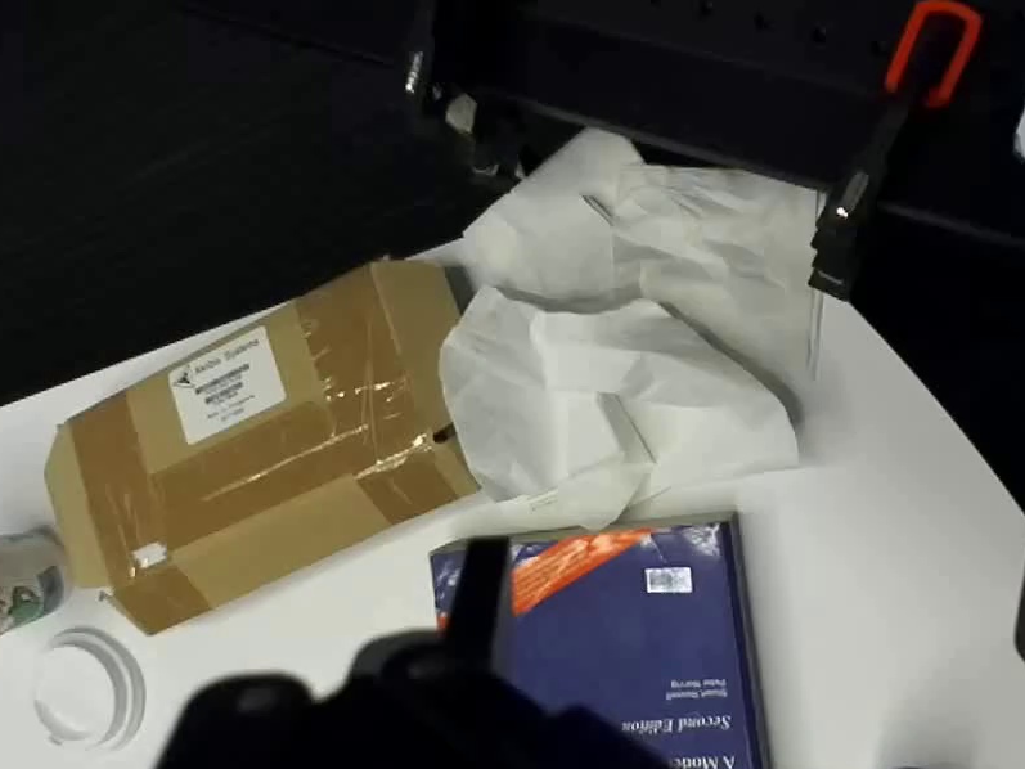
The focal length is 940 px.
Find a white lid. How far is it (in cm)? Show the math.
Location: (90, 679)
Endpoints: (89, 628), (89, 749)
Span in pixels = 749 - 628 = 121 px
True span ≈ 8.6 cm
Depth = focal length · true span / span in pixels = 940 · 8.6 / 121 = 66.8 cm
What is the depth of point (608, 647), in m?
0.563
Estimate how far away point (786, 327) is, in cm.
55.3
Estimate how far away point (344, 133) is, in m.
1.538
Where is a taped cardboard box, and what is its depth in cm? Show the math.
Location: (238, 467)
Endpoints: (221, 342), (318, 559)
Span in pixels = √((318 - 221)² + (559 - 342)²) = 238 px
True span ≈ 15.6 cm
Depth = focal length · true span / span in pixels = 940 · 15.6 / 238 = 61.6 cm
